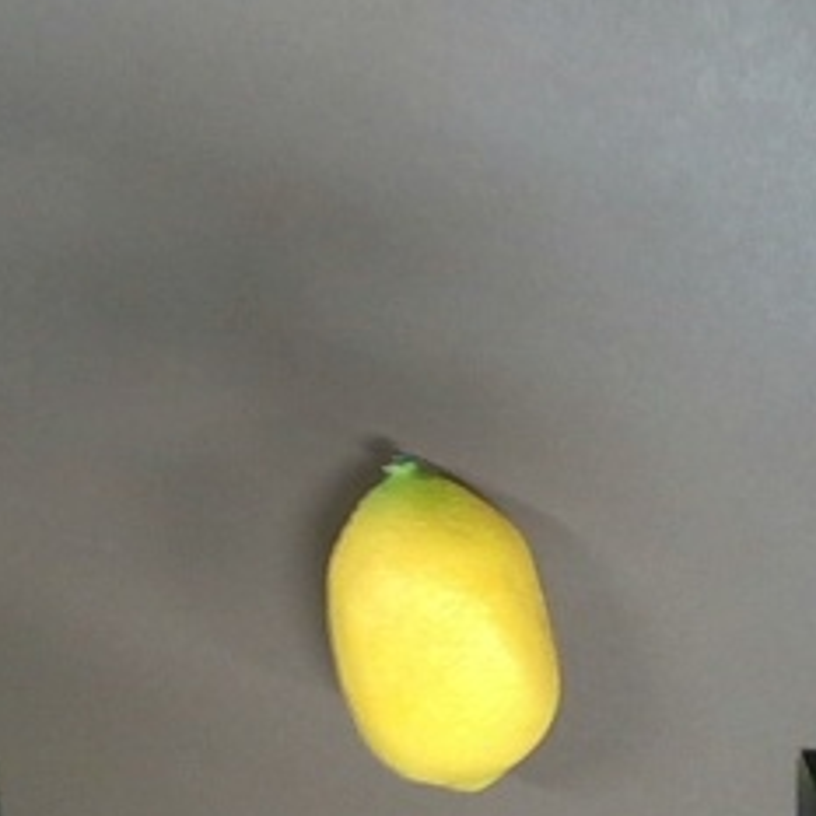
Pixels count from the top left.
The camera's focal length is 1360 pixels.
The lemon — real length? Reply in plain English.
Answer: Maybe 9 cm.
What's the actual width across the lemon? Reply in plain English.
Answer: I'd put it at 6 cm.
